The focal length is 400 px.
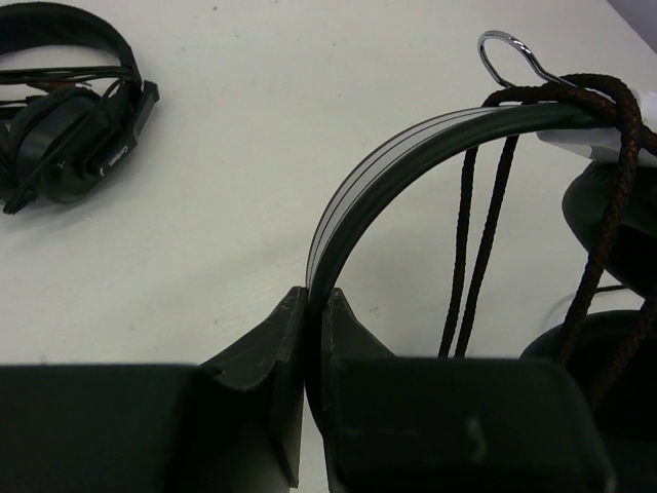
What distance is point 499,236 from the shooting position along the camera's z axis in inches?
15.25

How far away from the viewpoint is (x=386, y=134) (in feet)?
1.349

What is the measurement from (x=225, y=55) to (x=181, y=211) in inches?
7.25

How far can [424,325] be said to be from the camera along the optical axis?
0.341 m

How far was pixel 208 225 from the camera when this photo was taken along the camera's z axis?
341 mm

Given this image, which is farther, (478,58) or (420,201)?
(478,58)

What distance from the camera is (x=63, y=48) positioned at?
38.1 cm

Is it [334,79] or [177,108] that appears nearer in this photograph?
[177,108]

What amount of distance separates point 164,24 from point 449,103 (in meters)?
0.316

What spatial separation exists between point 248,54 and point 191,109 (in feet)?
0.306

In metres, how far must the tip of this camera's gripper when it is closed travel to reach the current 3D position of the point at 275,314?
0.037

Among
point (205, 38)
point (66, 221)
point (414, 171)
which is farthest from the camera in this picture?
point (205, 38)

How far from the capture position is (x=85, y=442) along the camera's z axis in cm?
3.1

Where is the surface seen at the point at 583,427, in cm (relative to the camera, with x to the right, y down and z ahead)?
(2.0, 1.4, 3.1)

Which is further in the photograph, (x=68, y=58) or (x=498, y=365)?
(x=68, y=58)

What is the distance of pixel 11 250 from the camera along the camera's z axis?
0.306m

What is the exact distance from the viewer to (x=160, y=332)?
30.3 centimetres

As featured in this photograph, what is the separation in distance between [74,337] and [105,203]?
4.37 inches

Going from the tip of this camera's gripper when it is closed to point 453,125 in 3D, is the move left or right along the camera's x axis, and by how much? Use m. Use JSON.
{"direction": "right", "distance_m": 0.039}

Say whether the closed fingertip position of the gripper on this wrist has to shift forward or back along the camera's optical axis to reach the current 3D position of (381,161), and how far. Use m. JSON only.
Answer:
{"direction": "back", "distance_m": 0.029}

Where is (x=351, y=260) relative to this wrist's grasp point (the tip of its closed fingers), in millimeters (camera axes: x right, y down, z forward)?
(24, -9, 202)

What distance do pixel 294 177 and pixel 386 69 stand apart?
0.181 m

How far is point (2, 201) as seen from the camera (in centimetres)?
28.3

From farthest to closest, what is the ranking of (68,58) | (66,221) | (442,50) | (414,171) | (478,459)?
(442,50)
(68,58)
(66,221)
(414,171)
(478,459)

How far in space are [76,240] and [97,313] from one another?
0.210ft

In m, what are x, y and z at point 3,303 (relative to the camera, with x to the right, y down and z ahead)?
(-0.241, 0.038, 0.292)

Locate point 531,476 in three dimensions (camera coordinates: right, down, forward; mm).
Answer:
(15, 17, 29)
